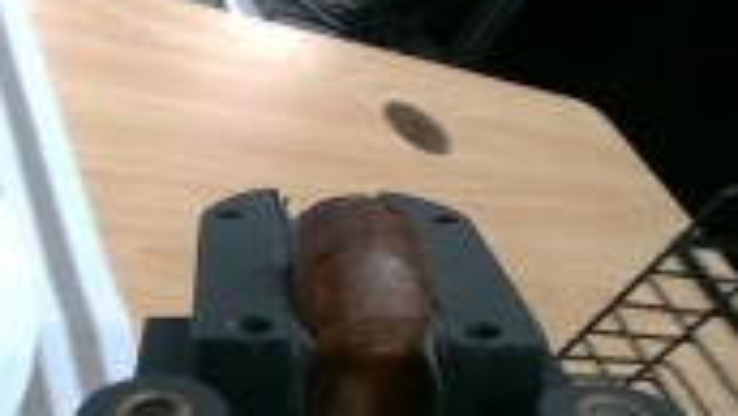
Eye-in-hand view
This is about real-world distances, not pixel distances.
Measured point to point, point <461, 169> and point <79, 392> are 0.335 meters apart.
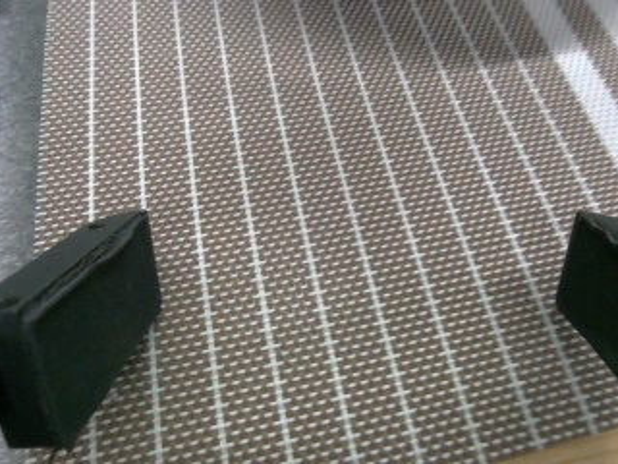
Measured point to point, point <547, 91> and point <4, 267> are 0.878 meters apart.
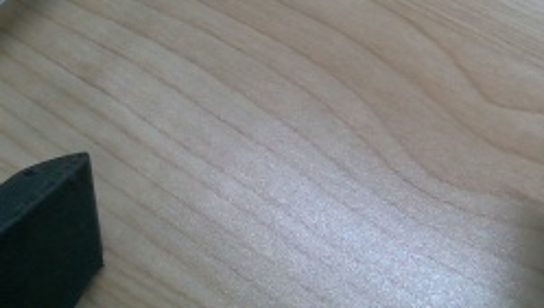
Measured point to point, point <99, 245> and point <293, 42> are 0.075 meters apart.
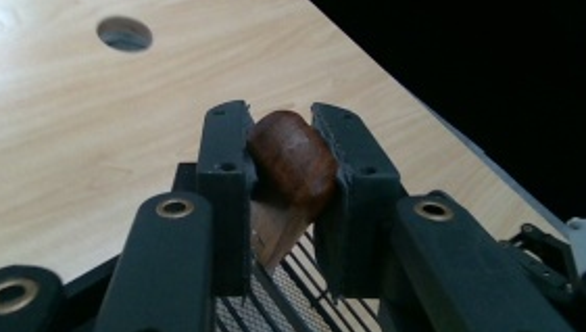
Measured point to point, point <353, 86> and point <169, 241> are 0.430 meters apart.
